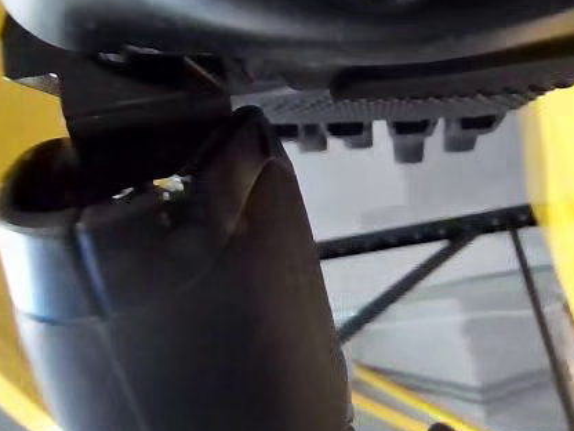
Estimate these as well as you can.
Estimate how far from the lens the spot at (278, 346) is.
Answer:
Approximately 2.7 inches
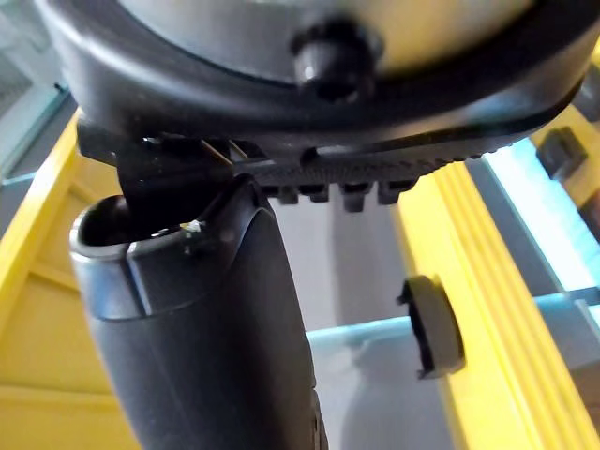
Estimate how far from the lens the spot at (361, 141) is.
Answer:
Approximately 2.4 inches
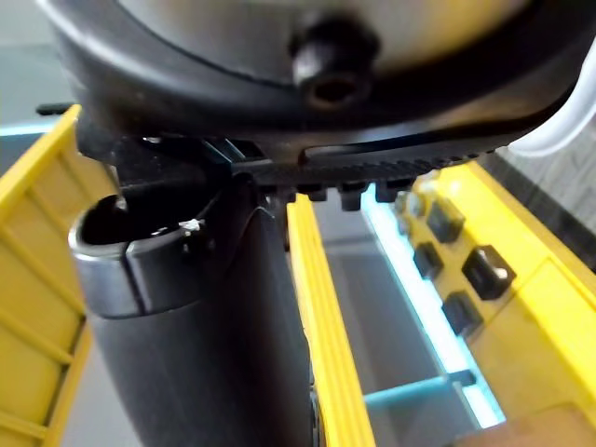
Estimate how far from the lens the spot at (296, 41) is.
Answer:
Approximately 1.8 inches
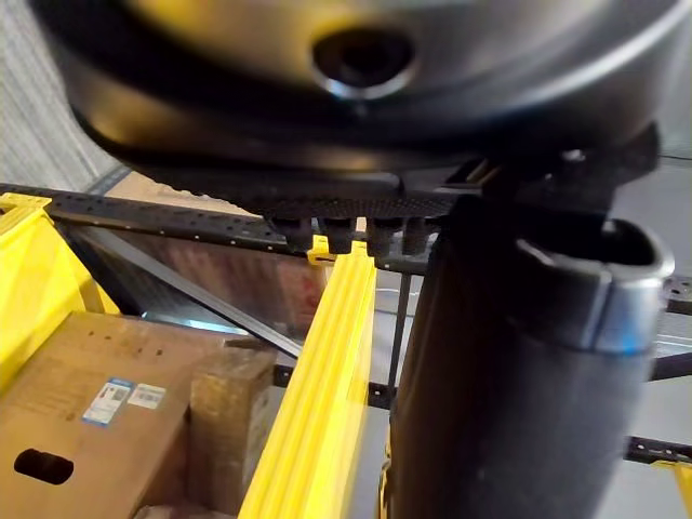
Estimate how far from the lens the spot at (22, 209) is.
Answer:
Approximately 19.6 inches
